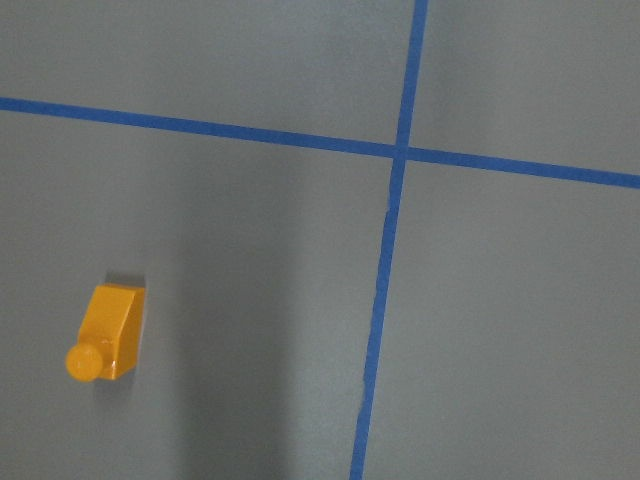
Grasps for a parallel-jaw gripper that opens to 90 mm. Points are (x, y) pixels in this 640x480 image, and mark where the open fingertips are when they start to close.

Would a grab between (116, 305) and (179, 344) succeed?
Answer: No

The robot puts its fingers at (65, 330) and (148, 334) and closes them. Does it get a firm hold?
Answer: Yes

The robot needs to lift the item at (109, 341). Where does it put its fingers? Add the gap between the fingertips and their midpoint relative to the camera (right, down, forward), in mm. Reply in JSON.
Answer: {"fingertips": [[71, 325], [141, 335]], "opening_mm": 53, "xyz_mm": [-159, 68, 342]}

